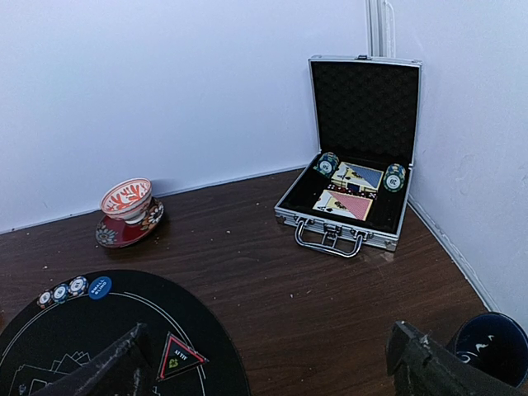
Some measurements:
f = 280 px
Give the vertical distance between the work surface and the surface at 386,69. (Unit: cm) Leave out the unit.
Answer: 22.7
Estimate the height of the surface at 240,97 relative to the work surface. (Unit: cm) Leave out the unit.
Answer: 17.2
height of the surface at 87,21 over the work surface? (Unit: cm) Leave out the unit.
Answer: 41.3
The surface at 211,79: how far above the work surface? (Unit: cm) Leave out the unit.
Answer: 22.3
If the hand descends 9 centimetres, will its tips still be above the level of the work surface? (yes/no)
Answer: Yes.
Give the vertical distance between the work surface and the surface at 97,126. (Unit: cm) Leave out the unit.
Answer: 19.0
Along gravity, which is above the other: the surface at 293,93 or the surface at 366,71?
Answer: surface at 366,71
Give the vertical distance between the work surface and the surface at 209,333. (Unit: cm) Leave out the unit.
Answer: 0.0
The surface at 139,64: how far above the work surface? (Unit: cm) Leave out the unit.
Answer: 28.9
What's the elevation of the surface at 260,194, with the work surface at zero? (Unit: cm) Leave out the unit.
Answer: 0.0
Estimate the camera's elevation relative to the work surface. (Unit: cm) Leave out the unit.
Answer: 31.8
